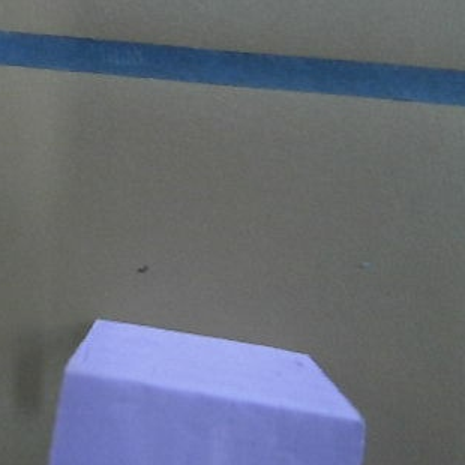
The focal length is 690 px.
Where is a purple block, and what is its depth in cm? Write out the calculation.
Pixel: (186, 429)
Opposite edges: (55, 420), (361, 464)
Size in the image = √((361 - 55)² + (464 - 420)²) = 309 px
Physical size ≈ 5.9 cm
Depth = focal length × physical size / size in the image = 690 × 5.9 / 309 = 13.2 cm
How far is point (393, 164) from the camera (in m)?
0.195
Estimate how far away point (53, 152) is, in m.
0.199
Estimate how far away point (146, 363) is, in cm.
15.1
